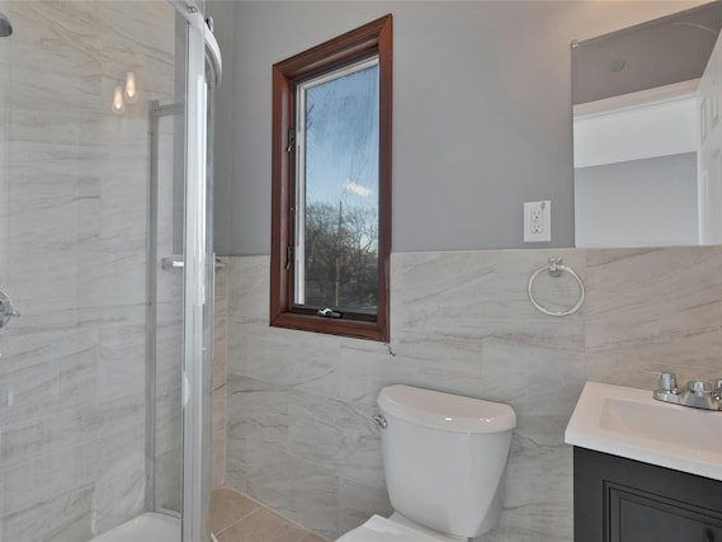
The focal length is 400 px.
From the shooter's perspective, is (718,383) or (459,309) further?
(459,309)

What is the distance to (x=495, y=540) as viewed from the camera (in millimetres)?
1273

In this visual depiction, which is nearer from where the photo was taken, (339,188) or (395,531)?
(395,531)

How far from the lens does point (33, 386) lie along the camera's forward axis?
1.11 metres

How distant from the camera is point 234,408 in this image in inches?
83.8

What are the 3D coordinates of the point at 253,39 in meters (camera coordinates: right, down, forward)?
(-0.55, -1.19, 2.11)

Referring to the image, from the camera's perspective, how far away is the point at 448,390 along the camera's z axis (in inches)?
53.8

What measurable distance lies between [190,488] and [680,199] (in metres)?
1.64

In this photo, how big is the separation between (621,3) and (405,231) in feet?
3.04

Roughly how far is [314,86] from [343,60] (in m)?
0.24

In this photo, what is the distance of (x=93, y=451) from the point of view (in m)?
1.18

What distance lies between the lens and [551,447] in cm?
118

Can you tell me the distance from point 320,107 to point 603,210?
1.36 meters

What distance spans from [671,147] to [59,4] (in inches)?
69.5

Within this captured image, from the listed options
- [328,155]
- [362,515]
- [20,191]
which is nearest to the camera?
[20,191]

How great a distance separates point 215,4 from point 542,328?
225 centimetres

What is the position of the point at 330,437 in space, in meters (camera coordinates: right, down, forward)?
(-0.13, 0.70, 1.71)

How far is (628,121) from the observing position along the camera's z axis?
1.12m

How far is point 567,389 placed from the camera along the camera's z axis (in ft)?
3.80

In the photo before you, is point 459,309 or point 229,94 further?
point 229,94

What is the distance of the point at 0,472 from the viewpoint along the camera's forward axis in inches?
42.1

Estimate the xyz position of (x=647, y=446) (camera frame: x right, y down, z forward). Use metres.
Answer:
(0.52, 0.32, 0.72)

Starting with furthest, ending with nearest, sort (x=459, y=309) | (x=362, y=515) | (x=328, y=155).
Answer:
(x=328, y=155)
(x=362, y=515)
(x=459, y=309)
